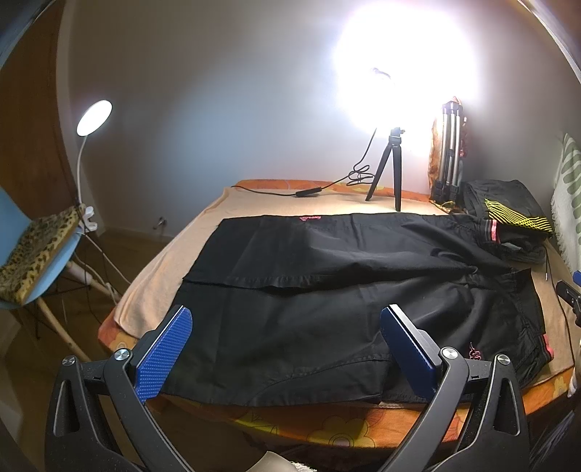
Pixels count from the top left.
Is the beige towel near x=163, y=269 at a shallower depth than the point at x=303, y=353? Nope.
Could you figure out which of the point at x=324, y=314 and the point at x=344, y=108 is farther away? The point at x=344, y=108.
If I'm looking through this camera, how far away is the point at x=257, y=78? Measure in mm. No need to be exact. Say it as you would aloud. Four hundred ninety-two millimetres.
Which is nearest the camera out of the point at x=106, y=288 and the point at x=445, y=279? The point at x=445, y=279.
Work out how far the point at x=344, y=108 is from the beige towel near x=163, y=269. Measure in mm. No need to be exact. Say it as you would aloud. Five hundred fifty millimetres.
